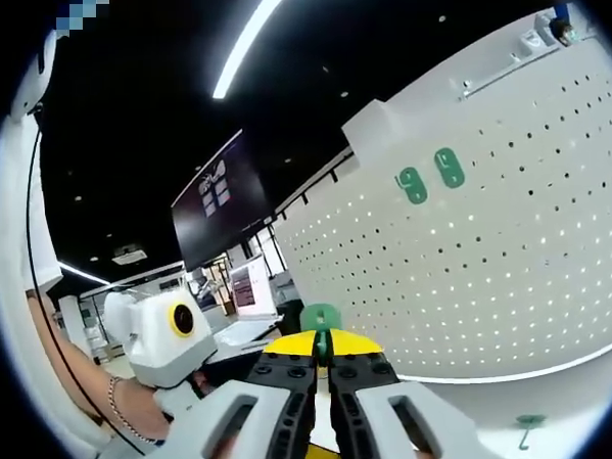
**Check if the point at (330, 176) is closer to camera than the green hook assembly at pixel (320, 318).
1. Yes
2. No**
2

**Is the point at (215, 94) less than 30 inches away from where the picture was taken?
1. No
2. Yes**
1

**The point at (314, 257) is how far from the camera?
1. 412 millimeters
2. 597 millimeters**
1

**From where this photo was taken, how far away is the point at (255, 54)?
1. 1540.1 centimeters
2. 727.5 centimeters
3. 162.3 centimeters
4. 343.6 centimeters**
3

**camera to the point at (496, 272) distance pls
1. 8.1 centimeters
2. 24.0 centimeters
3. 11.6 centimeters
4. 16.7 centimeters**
4

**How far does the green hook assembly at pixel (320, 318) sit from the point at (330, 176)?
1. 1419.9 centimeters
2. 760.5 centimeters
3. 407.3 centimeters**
3

